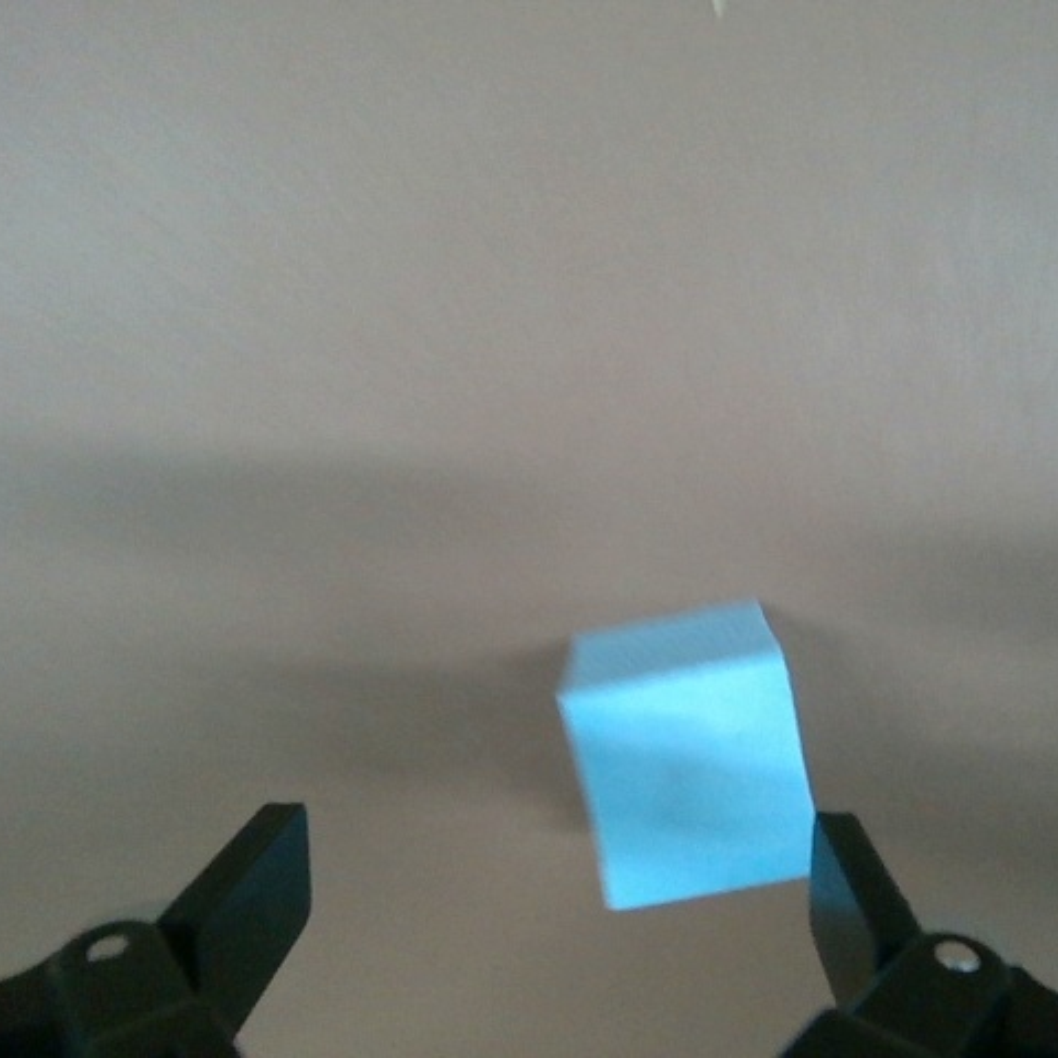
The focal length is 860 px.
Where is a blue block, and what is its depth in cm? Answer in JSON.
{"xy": [675, 704], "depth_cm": 19.6}
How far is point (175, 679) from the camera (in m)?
0.259
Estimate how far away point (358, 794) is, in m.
0.260
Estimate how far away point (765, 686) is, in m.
0.195
